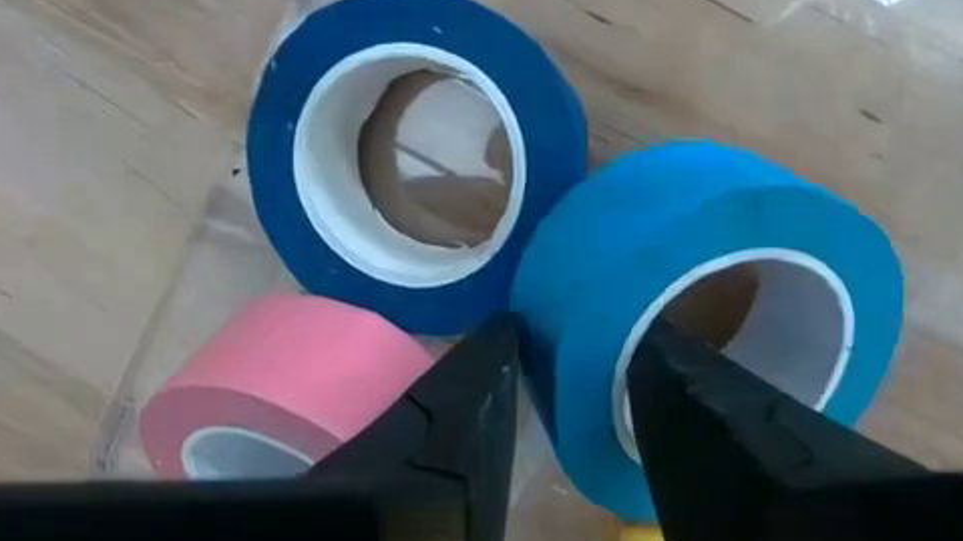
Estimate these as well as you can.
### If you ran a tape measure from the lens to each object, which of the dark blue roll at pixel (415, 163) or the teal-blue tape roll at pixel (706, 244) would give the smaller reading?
the teal-blue tape roll

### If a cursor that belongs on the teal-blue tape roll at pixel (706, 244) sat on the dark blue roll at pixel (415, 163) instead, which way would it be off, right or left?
left

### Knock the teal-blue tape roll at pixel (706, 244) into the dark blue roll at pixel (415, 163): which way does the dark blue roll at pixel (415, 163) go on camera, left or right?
left

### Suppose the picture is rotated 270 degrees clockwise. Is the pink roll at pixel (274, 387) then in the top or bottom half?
bottom

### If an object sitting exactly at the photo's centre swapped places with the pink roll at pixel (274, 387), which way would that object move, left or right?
left

